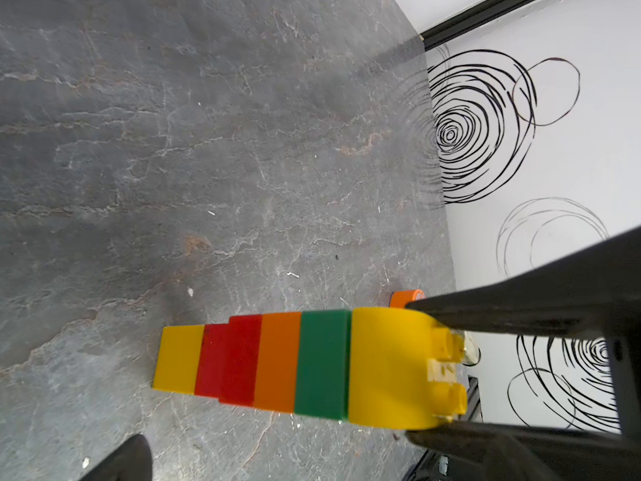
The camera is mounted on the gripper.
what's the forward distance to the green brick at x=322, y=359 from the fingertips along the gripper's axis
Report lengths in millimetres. 22
